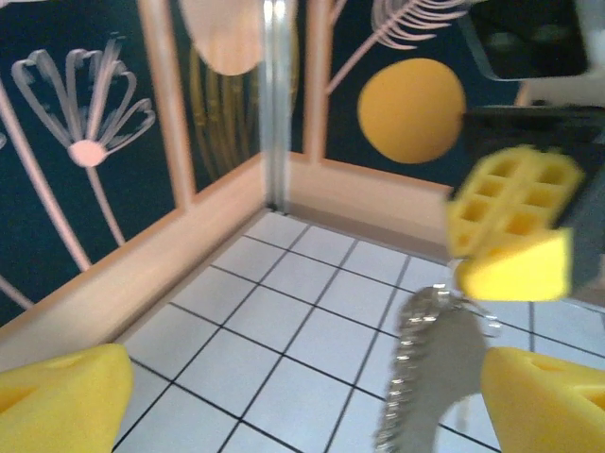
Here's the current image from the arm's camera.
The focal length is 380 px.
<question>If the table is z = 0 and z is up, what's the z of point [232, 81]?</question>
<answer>267 millimeters.</answer>
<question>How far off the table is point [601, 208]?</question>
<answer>353 millimeters.</answer>
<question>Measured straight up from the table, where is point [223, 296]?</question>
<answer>0 millimeters.</answer>
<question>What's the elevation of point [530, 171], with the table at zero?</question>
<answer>358 millimeters.</answer>
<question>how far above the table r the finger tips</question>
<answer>340 millimeters.</answer>
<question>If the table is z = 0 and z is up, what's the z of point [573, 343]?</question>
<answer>0 millimeters.</answer>
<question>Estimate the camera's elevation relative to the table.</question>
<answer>422 millimeters.</answer>
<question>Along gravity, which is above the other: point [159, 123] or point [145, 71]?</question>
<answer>Point [145, 71].</answer>
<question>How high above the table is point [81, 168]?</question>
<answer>233 millimeters.</answer>
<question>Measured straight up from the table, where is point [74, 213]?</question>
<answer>188 millimeters.</answer>
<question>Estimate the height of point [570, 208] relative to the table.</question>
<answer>355 millimeters.</answer>
